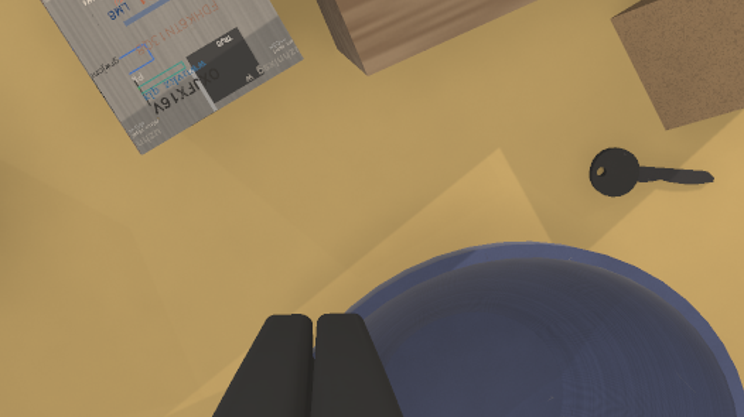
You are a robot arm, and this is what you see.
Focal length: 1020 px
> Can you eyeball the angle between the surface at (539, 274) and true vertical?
35°.
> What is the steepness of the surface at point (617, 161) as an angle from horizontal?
0°.
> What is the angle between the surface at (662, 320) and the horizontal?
67°.
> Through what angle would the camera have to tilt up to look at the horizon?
74°.
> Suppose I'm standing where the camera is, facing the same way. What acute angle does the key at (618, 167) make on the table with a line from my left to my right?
3°.
